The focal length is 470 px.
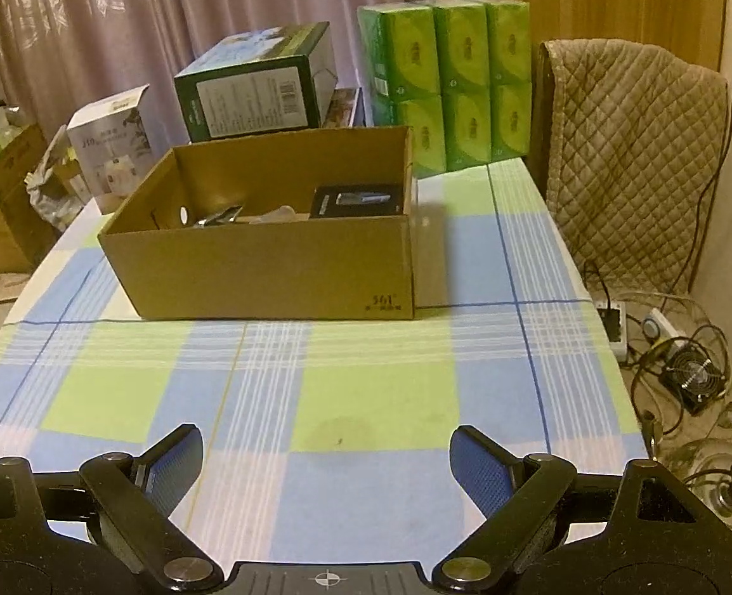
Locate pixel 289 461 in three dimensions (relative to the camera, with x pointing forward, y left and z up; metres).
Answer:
(0.387, 0.064, -0.140)

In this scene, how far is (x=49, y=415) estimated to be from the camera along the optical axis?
0.437 meters

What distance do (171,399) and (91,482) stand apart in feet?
1.336

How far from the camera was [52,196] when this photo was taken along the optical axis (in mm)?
1182

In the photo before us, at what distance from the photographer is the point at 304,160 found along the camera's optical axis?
61.2 cm

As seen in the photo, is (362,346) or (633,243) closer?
(362,346)

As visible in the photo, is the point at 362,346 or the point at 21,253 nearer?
the point at 362,346

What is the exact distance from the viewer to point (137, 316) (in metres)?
0.550

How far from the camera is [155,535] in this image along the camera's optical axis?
0.199ft

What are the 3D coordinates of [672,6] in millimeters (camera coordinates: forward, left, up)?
(621, -580, 543)

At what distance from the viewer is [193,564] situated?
0.055 meters

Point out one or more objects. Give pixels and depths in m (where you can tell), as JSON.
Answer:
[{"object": "silvery wrapper", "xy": [217, 217]}, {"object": "black packet", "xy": [359, 201], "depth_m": 0.599}, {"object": "quilted chair", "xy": [632, 147], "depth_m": 0.760}, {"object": "open cardboard box", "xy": [265, 274], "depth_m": 0.472}, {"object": "fan", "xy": [692, 375], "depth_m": 0.730}, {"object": "checked tablecloth", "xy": [359, 388], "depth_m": 0.442}]

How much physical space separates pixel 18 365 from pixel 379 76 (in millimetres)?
633

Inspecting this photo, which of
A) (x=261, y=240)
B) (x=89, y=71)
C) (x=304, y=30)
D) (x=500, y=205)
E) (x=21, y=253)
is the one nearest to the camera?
(x=261, y=240)

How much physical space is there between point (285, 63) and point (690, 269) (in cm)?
92.0

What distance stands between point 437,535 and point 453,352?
18.9 centimetres

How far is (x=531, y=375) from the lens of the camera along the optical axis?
0.432 m

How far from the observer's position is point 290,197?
0.654 m
